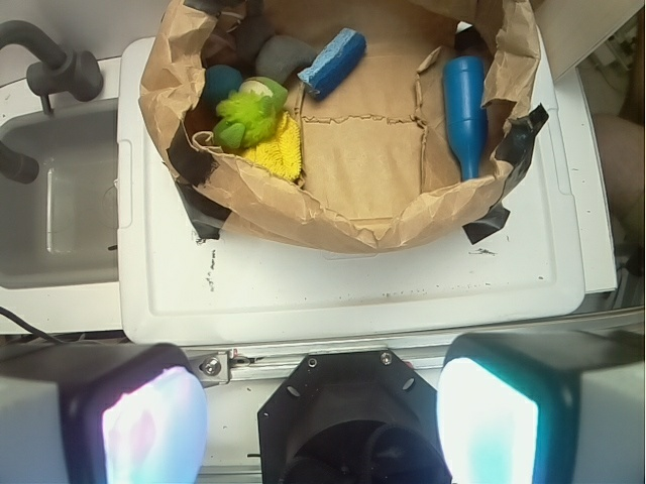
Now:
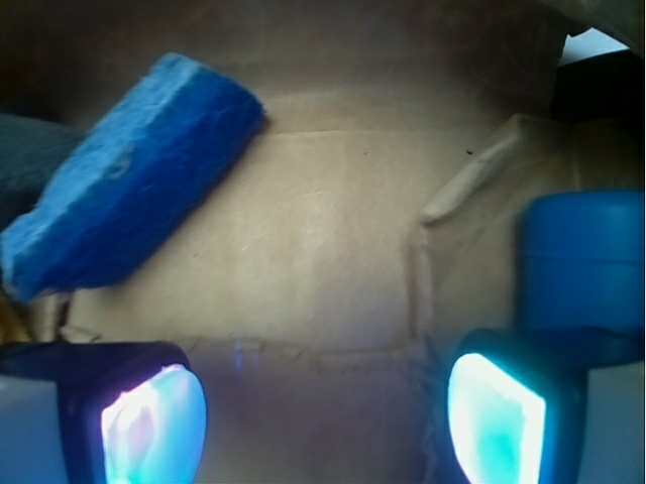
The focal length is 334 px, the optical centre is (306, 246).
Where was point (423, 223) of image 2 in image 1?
[417, 80]
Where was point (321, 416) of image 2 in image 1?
[390, 136]
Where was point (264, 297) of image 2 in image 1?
[369, 102]
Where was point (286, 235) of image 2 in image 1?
[374, 85]
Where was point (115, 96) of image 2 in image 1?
[315, 44]
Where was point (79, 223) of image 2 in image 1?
[328, 68]
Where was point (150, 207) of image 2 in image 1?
[340, 69]
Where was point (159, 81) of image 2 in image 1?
[344, 34]
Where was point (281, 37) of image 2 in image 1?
[370, 27]
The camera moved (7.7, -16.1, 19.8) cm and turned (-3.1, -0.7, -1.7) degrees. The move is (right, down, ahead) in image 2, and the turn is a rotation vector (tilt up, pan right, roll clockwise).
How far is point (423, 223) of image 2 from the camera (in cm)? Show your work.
Match in image 1: (417, 80)
Lens distortion: small
Corrected for the turn = (417, 80) rotated by (3.1, 0.7, 1.7) degrees = (430, 60)
Parallax in y = 60 - 223 = -163 px
Pixels from centre = 60 - 246 = -186 px
Depth = (focal length * move down - pixels from centre * move ahead) / parallax = (334 * (-16.1) - (-186) * 19.8) / (-163) = (-5377.4 - (-3682.8)) / (-163) = -1694.6 / (-163) = 10.4 cm
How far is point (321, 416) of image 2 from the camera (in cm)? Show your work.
Match in image 1: (390, 136)
Lens distortion: small
Corrected for the turn = (390, 136) rotated by (3.1, 0.7, 1.7) degrees = (400, 118)
Parallax in y = 118 - 416 = -298 px
Pixels from centre = 118 - 246 = -128 px
Depth = (focal length * move down - pixels from centre * move ahead) / parallax = (334 * (-16.1) - (-128) * 19.8) / (-298) = (-5377.4 - (-2534.4)) / (-298) = -2843 / (-298) = 9.5 cm
